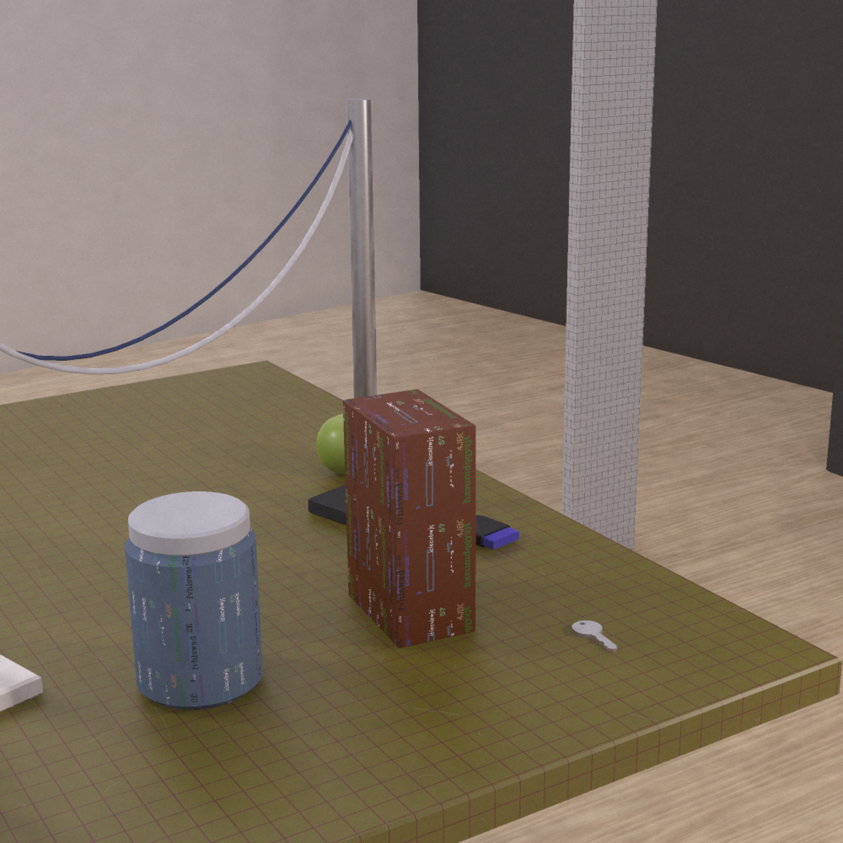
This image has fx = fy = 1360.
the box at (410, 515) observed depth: 36.9 in.
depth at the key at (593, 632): 38.5 in.
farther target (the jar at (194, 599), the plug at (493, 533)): The plug.
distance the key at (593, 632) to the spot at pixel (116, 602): 14.3 in.
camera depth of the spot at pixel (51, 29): 151.8 in.
